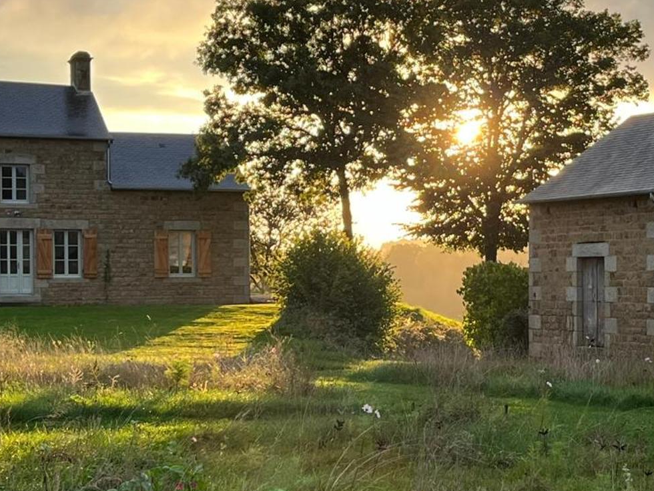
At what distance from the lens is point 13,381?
490 inches

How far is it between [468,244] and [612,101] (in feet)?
20.8

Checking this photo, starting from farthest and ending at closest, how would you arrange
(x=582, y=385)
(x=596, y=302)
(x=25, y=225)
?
(x=25, y=225) > (x=596, y=302) > (x=582, y=385)

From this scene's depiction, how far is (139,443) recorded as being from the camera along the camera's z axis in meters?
8.42

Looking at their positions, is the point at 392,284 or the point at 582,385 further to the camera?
the point at 392,284

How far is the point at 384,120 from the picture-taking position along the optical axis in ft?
104

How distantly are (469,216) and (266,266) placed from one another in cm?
843

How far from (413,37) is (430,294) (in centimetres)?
4649

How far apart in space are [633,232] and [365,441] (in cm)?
1109

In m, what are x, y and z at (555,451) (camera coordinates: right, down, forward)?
(1.75, 1.57, 8.29)

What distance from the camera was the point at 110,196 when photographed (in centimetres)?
3114

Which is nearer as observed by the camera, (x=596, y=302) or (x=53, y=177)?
(x=596, y=302)

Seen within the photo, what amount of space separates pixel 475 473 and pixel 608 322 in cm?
1212

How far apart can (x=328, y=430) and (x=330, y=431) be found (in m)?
0.02

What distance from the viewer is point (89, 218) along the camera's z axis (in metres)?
30.9

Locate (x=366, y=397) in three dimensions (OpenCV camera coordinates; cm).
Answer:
(42, 164, 1182)

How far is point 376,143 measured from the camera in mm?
31662

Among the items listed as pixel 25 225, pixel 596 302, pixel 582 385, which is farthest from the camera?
pixel 25 225

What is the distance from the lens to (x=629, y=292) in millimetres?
18692

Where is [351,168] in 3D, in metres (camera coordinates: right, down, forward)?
(0.72, -2.25, 32.40)

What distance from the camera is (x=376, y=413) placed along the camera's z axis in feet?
30.4

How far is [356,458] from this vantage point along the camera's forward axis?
810 centimetres

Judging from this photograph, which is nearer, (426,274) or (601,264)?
(601,264)
